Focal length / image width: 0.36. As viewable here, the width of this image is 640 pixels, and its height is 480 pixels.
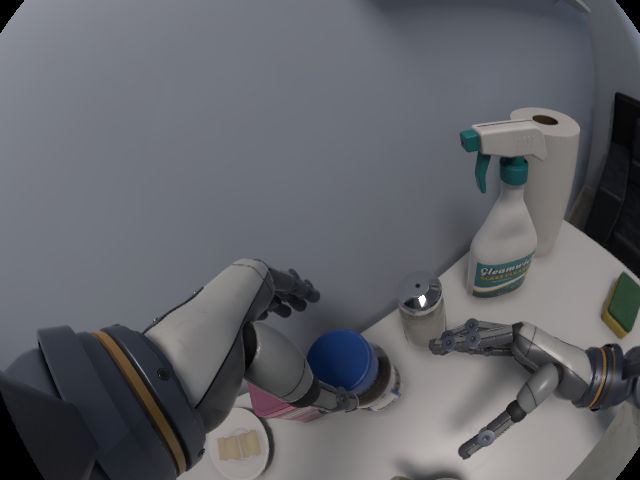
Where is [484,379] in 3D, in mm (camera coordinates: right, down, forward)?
(225, 191, 216)

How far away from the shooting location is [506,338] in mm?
145

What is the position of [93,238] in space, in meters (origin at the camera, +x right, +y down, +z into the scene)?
(-0.234, -0.002, 0.155)

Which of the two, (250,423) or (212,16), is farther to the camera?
(250,423)

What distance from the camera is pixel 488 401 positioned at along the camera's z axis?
19.1cm

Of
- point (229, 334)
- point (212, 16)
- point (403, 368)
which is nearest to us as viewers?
point (229, 334)

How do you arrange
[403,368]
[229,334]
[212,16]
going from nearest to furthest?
[229,334] < [212,16] < [403,368]

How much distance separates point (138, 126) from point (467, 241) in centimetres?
50.9

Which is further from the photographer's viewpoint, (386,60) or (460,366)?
(460,366)

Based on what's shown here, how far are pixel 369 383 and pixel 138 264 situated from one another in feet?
0.849

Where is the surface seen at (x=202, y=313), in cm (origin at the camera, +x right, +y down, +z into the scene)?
(-4.5, 2.8, 7.6)

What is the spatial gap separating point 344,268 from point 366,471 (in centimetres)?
29.8

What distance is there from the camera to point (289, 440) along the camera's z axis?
0.267 metres

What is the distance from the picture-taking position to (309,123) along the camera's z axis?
0.611 feet

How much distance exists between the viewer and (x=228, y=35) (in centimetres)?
12.1

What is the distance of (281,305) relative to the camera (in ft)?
0.691

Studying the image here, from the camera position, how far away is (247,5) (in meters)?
0.110

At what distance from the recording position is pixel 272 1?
0.373ft

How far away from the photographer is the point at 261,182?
0.656 feet

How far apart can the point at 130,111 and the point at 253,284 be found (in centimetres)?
17.8

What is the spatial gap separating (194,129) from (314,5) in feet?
0.502

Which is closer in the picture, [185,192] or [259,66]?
[259,66]

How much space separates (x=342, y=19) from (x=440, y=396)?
1.471 feet
